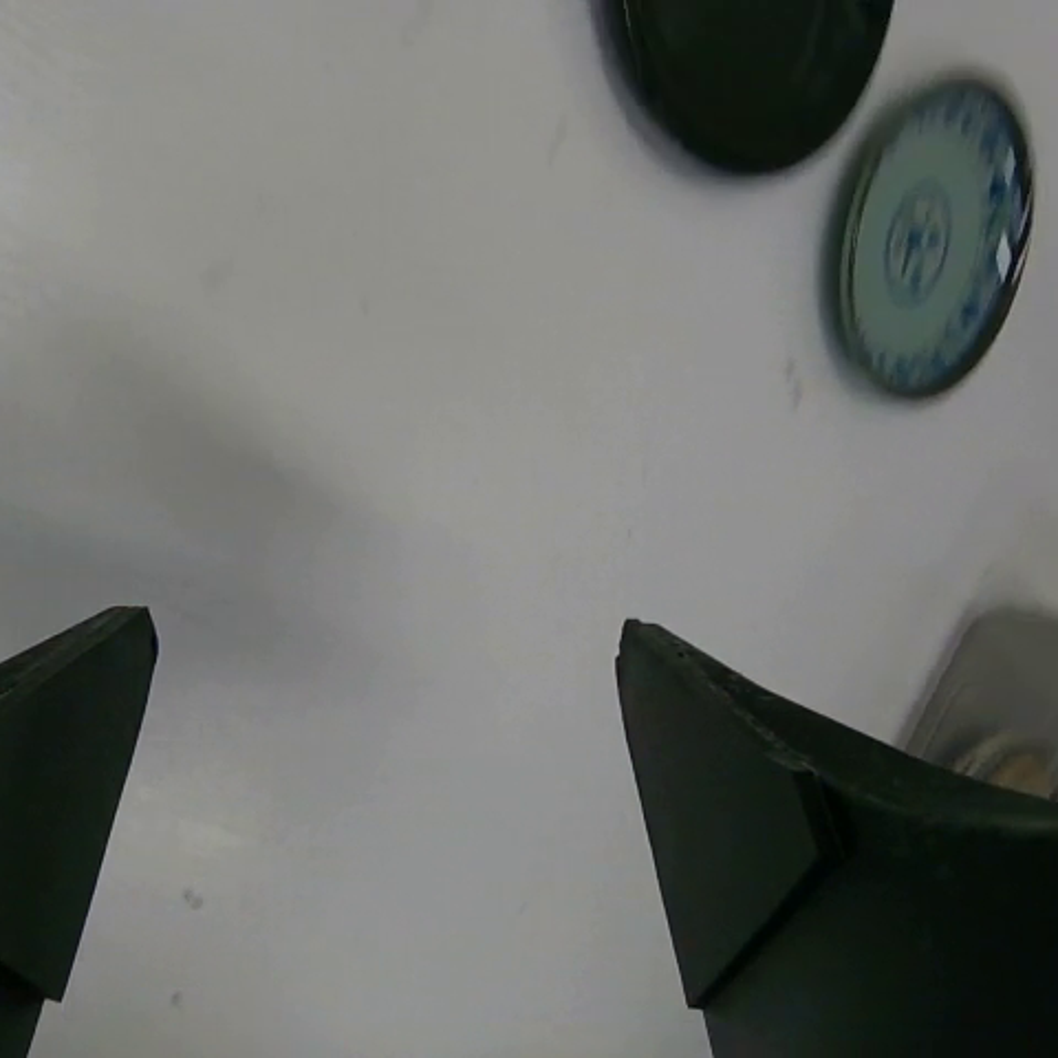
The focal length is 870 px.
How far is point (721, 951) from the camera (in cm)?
9.8
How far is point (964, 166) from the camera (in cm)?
42.1
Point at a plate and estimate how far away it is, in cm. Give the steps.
Pixel: (935, 230)
Endpoints: (908, 396), (961, 81)
Span in the image = √((961 − 908)² + (396 − 81)²) = 319 px
Actual span ≈ 14.5 cm
Depth = focal length × actual span ÷ span in the image = 870 × 14.5 ÷ 319 = 39.5 cm
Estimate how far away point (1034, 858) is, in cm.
4.9
